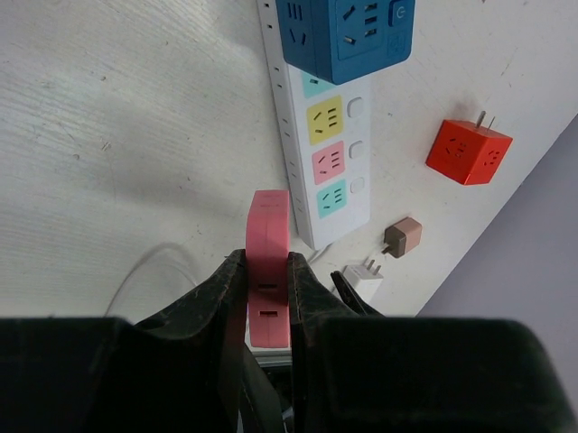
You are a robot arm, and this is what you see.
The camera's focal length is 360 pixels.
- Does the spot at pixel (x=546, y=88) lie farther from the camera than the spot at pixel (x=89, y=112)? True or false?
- true
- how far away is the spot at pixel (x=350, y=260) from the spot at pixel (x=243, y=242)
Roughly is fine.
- approximately 18 centimetres
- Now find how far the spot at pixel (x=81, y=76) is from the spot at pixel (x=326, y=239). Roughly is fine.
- approximately 26 centimetres
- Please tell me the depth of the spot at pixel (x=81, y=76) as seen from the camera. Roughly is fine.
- approximately 21 centimetres
